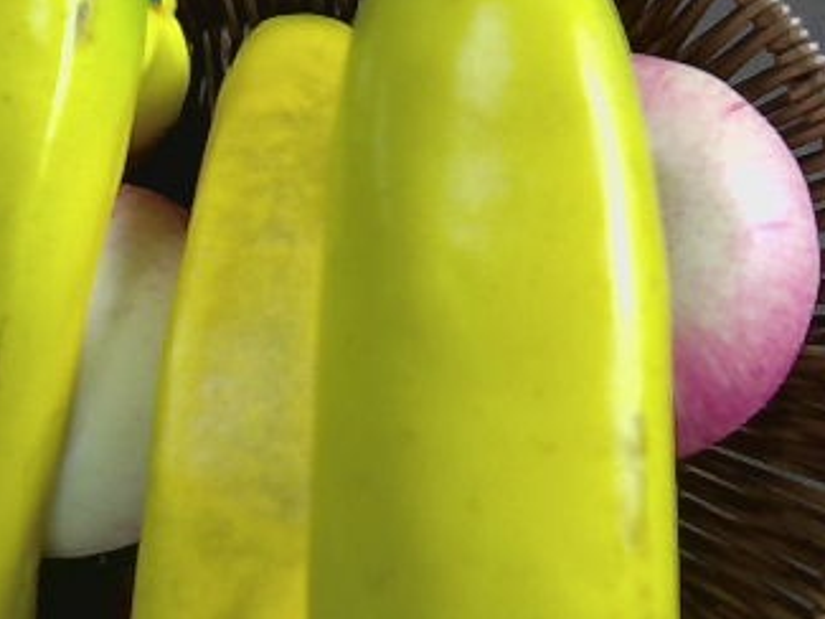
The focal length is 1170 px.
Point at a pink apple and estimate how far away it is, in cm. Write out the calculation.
Pixel: (739, 216)
Edges: (718, 78), (755, 411)
Size in the image = sqrt((755 - 718)^2 + (411 - 78)^2) = 335 px
Actual size: about 6.0 cm
Depth = focal length * actual size / size in the image = 1170 * 6.0 / 335 = 21.0 cm
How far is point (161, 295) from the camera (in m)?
0.228
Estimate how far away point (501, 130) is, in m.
0.115
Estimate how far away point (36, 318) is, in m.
0.197
